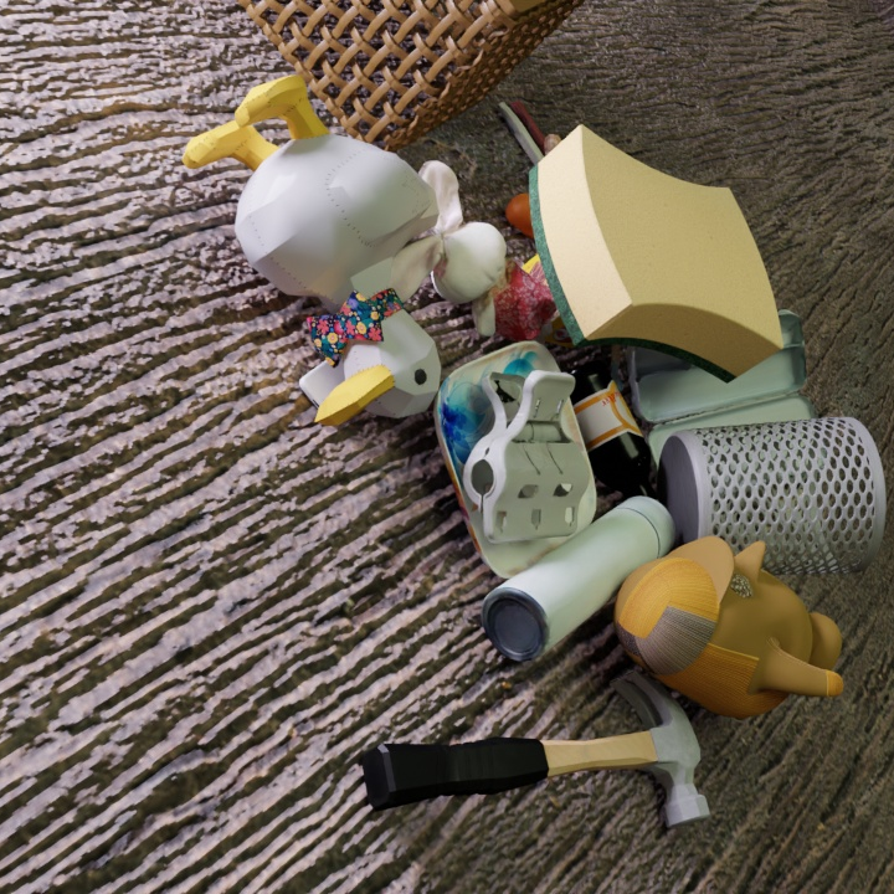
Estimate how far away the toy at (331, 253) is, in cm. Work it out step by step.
Edges: (260, 85), (428, 407)
True size across the line of sight ≈ 28.9 cm
Apparent size = √((428 - 260)² + (407 - 85)²) = 363 px
Focal length ≈ 1140 px
Distance = focal length × true size / apparent size = 1140 × 28.9 / 363 = 90.8 cm
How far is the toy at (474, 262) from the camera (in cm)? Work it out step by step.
Edges: (418, 172), (558, 328)
True size across the line of sight ≈ 19.5 cm
Apparent size = √((558 - 418)² + (328 - 172)²) = 210 px
Distance = focal length × true size / apparent size = 1140 × 19.5 / 210 = 105.9 cm
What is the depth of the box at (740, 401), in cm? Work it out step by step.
Edges: (632, 408), (807, 364)
True size across the line of sight ≈ 19.3 cm
Apparent size = √((807 - 632)² + (408 - 364)²) = 180 px
Distance = focal length × true size / apparent size = 1140 × 19.3 / 180 = 122.2 cm
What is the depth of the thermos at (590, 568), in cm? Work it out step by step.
Edges: (491, 642), (667, 511)
True size across the line of sight ≈ 19.2 cm
Apparent size = √((667 - 491)² + (642 - 511)²) = 219 px
Distance = focal length × true size / apparent size = 1140 × 19.2 / 219 = 99.9 cm
